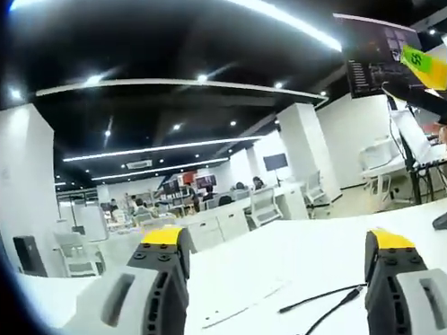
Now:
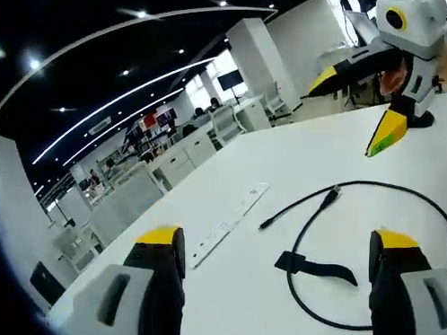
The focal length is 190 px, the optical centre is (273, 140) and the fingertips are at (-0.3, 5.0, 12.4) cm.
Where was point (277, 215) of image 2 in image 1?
[298, 303]
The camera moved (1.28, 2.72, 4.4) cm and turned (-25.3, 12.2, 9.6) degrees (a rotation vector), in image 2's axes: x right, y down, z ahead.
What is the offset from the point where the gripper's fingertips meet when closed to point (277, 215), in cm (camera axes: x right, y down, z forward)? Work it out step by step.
Match in image 1: (298, 303)
Lens distortion: too large to triangulate
Depth ≈ 37.2 cm
Right of the camera ≈ 0.9 cm
Down from the camera ≈ 15.4 cm
Offset = (right, down, depth) - fingertips = (0.9, 15.4, 37.2) - (-0.3, 5.0, 12.4) = (1.2, 10.4, 24.8) cm
Between the fingers? no
